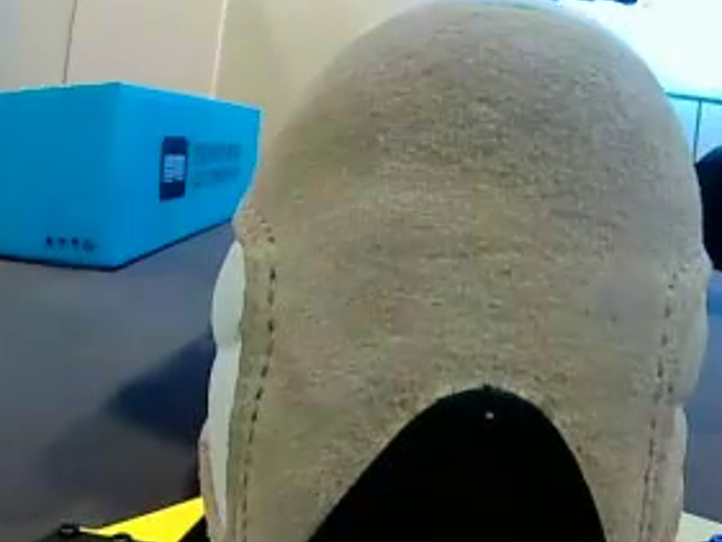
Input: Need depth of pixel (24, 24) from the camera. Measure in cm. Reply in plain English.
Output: The estimated depth of pixel (24, 24) from the camera is 184.8 centimetres.
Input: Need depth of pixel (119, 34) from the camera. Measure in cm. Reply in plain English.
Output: The z-distance from the camera to pixel (119, 34) is 228.0 centimetres.
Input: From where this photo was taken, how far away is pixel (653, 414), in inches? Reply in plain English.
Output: From the lens, pixel (653, 414) is about 2.4 inches away.
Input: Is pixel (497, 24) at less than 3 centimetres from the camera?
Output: No
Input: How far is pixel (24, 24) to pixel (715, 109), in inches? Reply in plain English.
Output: A straight line from pixel (24, 24) to pixel (715, 109) would be 113.6 inches long.
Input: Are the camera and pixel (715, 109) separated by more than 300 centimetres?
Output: No
